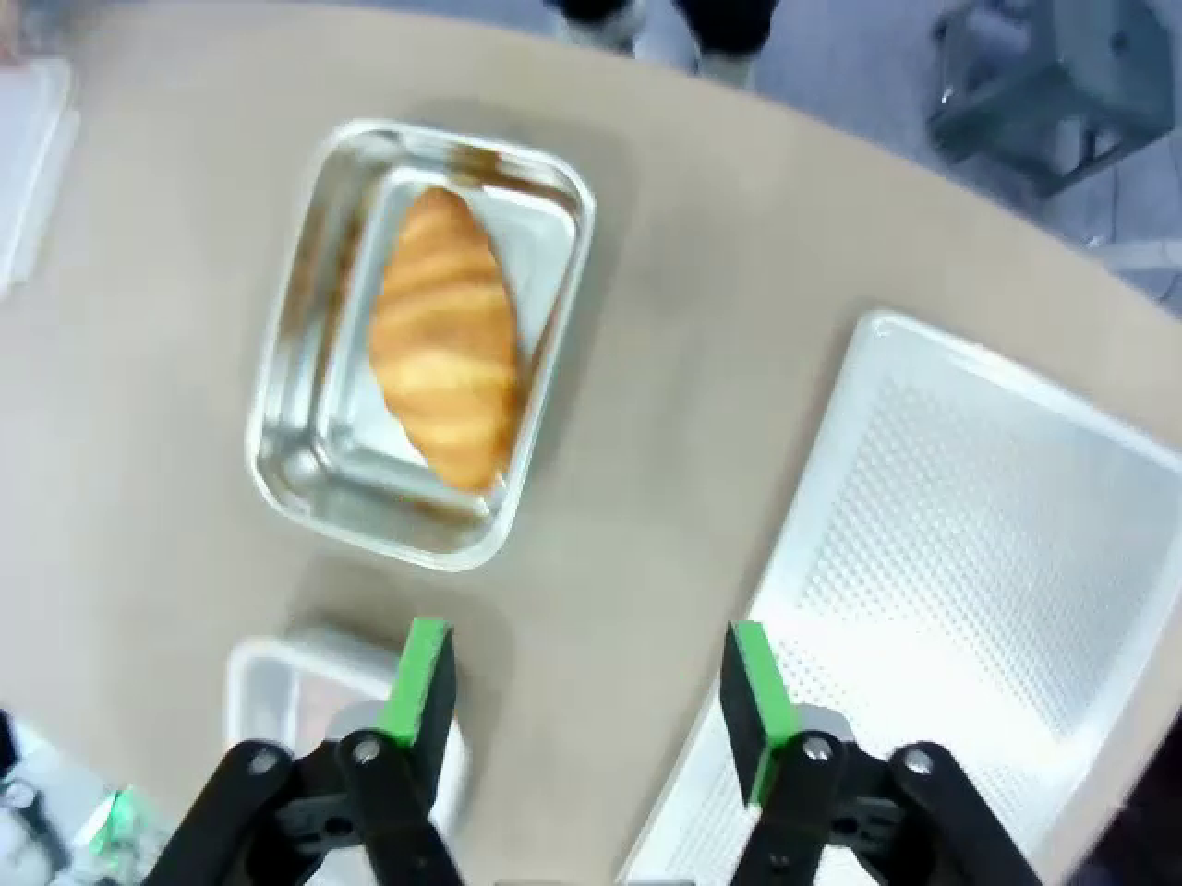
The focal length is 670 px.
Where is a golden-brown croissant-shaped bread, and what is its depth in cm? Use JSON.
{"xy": [440, 323], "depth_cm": 27.7}
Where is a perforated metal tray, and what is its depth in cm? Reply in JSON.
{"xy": [970, 586], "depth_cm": 33.9}
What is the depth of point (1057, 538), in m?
0.33
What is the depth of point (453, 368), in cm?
28.1
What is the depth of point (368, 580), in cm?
35.7
